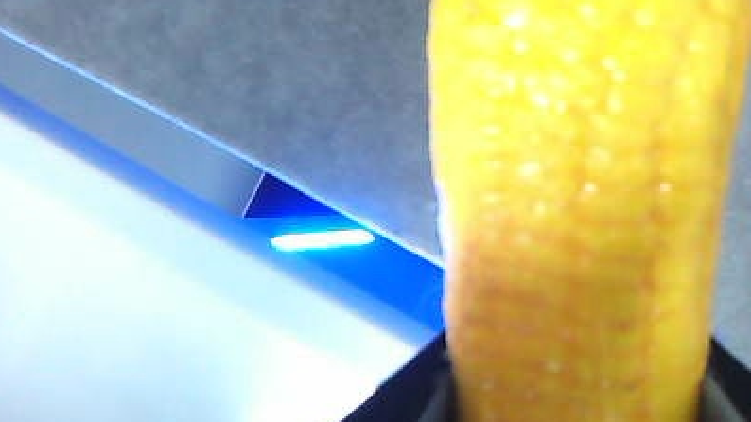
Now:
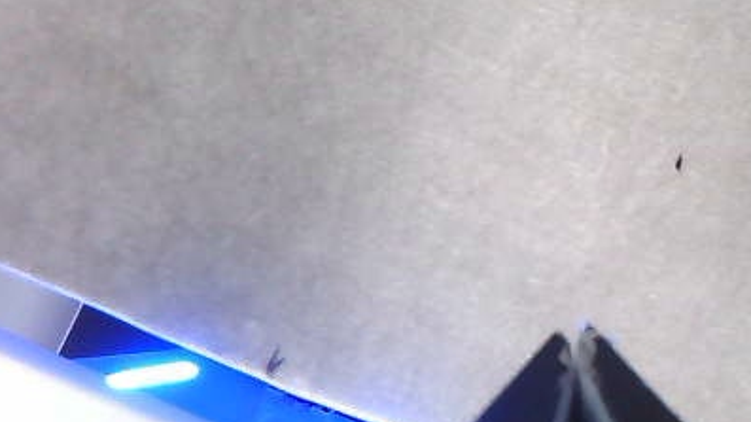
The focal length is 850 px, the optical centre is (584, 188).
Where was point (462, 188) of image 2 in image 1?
hidden
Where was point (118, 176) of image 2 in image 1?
[294, 30]
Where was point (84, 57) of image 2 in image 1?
out of view
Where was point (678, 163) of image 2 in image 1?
out of view
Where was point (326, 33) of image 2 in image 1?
out of view
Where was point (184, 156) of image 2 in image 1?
[363, 10]
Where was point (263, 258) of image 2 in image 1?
hidden
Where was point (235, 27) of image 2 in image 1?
out of view
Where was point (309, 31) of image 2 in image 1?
out of view
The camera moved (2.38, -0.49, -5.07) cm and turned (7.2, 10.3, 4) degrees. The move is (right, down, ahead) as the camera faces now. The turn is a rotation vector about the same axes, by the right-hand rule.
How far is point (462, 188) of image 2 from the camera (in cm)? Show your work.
In image 1: hidden, so can't triangulate
Depth ~ 31.7 cm
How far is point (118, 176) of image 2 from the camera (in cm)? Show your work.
In image 1: (294, 30)
Lens distortion: small
Without the rotation = (294, 30) rotated by (-7.2, -10.3, -4) degrees = (108, 158)
Shift in y = 158 - 176 = -18 px
Pixels from centre = 158 - 188 = -30 px
Depth = (focal length * move down - pixels from centre * move ahead) / shift = (850 * (-0.49) - (-30) * (-5.07)) / (-18) = (-416.5 - 152.1) / (-18) = -568.6 / (-18) = 31.6 cm
